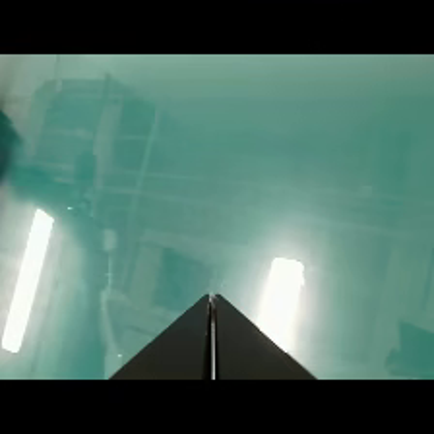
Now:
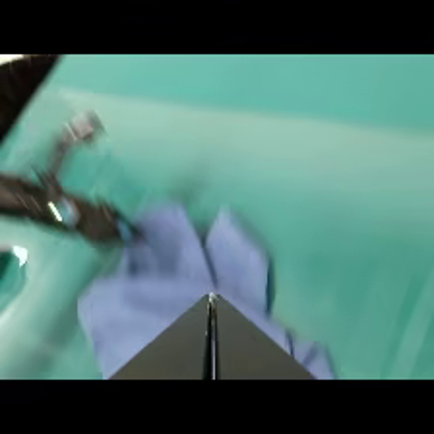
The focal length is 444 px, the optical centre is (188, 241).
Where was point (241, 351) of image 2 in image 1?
on the gripper
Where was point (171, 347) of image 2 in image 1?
on the gripper
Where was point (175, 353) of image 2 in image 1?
on the gripper
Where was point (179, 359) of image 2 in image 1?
on the gripper
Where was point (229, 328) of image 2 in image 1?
on the gripper
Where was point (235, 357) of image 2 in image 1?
on the gripper
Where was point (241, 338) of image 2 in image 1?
on the gripper
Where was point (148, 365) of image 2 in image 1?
on the gripper
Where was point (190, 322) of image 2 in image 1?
on the gripper
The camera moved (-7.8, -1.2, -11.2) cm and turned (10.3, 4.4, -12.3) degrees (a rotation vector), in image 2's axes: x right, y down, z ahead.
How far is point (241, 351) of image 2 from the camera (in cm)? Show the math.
Match in image 1: it moves with the camera, so can't triangulate
Depth by eye ≈ 12.0 cm
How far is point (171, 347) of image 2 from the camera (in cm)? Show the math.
Match in image 1: it moves with the camera, so can't triangulate
Depth by eye ≈ 11.9 cm
